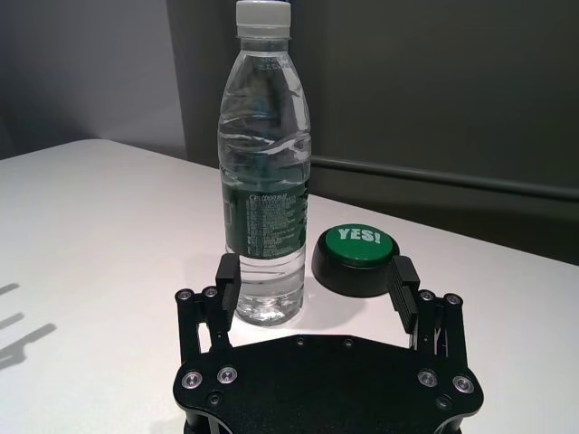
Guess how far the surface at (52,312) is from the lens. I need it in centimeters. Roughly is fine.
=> 30 centimeters.
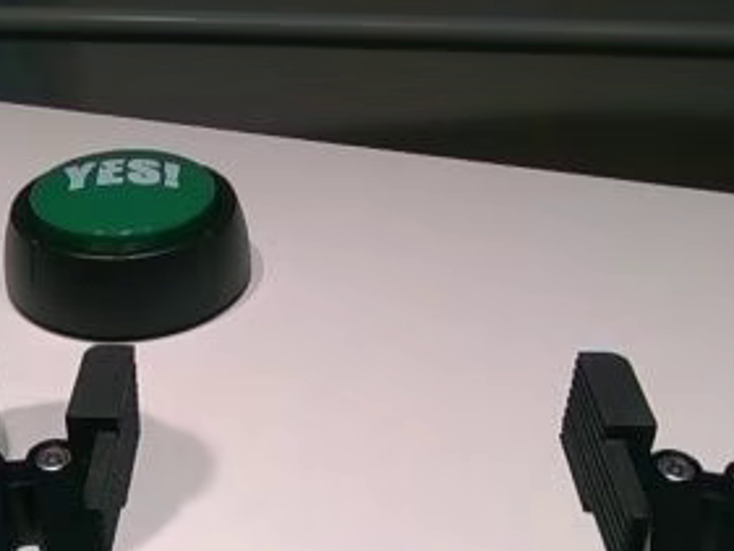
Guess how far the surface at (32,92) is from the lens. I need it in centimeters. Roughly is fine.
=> 102 centimeters.
